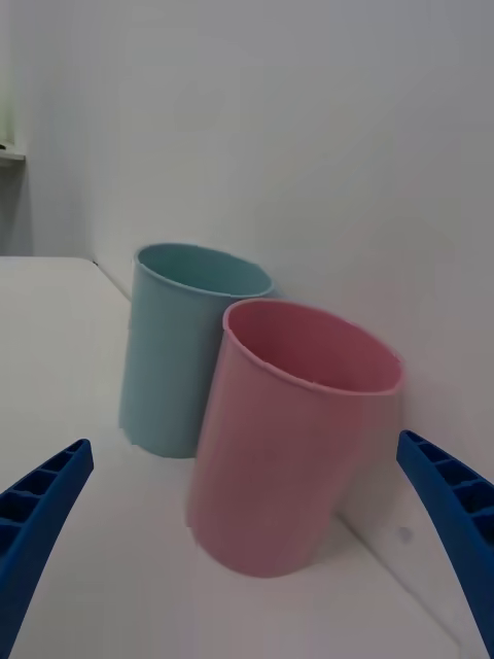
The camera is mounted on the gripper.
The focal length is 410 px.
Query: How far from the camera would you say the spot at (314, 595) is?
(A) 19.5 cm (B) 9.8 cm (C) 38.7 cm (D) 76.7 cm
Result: (C)
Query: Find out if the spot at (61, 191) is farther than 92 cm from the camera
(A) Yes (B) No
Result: (A)
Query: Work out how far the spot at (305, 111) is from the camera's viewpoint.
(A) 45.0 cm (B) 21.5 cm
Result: (A)
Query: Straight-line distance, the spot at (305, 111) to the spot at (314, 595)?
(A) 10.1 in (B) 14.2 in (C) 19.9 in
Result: (C)
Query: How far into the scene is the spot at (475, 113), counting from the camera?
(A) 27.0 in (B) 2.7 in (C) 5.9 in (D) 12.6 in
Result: (D)
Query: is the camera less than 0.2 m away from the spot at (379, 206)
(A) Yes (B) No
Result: (B)
